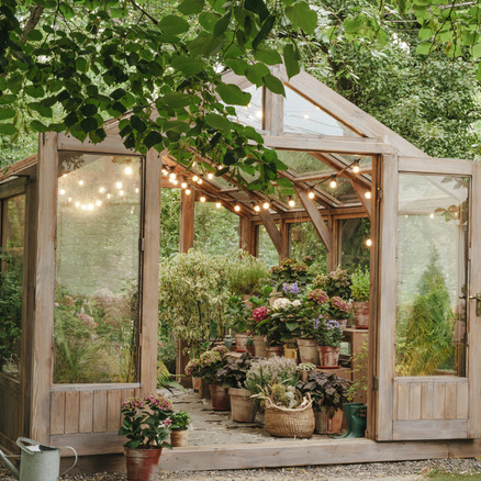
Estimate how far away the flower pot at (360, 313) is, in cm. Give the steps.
Opposite edges: (360, 301), (360, 328)
Physical size ~ 28.2 cm
Apparent size = 328 - 301 = 27 px
Focal length ~ 810 px
Distance from the camera = focal length * physical size / apparent size = 810 * 28.2 / 27 = 846.0 cm
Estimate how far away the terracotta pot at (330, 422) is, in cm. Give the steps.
Opposite edges: (315, 421), (344, 421)
Physical size ~ 26.3 cm
Apparent size = 344 - 315 = 29 px
Distance from the camera = focal length * physical size / apparent size = 810 * 26.3 / 29 = 734.6 cm
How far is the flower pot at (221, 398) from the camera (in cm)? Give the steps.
Opposite edges: (219, 384), (219, 411)
Physical size ~ 28.3 cm
Apparent size = 411 - 384 = 27 px
Distance from the camera = focal length * physical size / apparent size = 810 * 28.3 / 27 = 849.0 cm
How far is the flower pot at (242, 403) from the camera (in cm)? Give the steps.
Opposite edges: (242, 388), (242, 422)
Physical size ~ 33.9 cm
Apparent size = 422 - 388 = 34 px
Distance from the camera = focal length * physical size / apparent size = 810 * 33.9 / 34 = 807.6 cm
